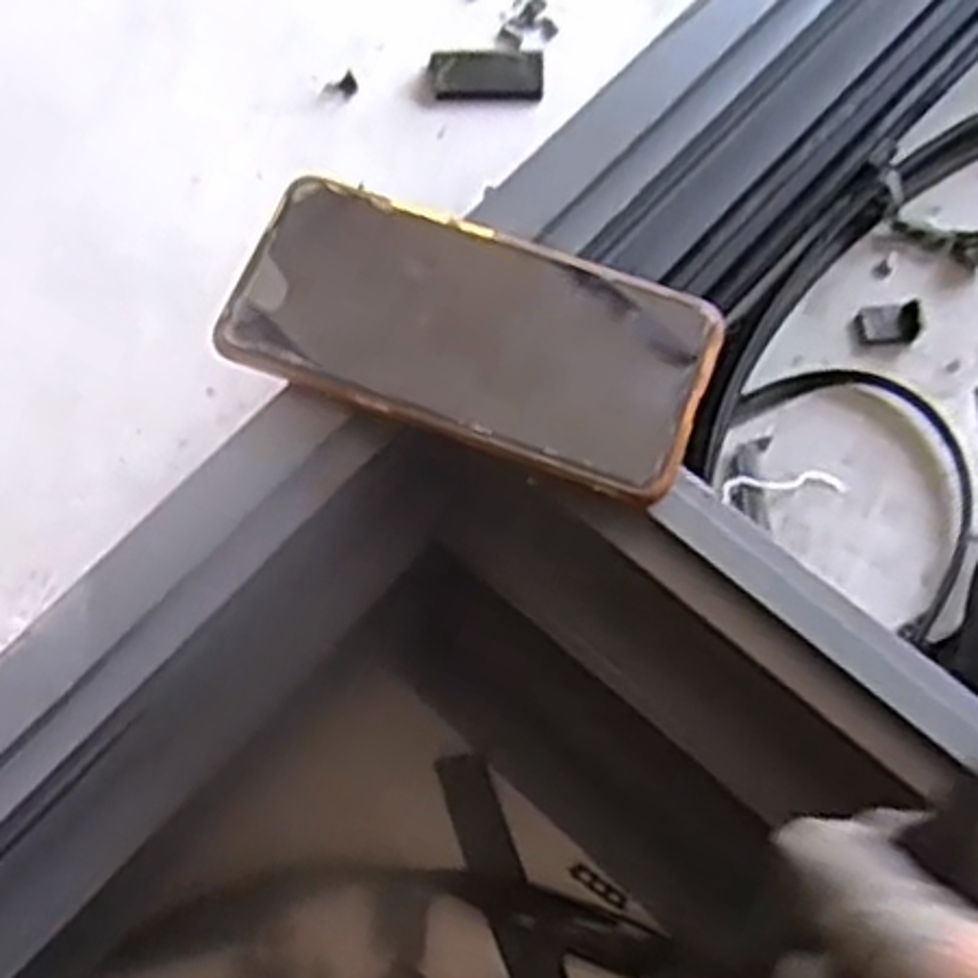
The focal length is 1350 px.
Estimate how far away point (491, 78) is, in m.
0.79
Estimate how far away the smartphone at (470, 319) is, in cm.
45.0
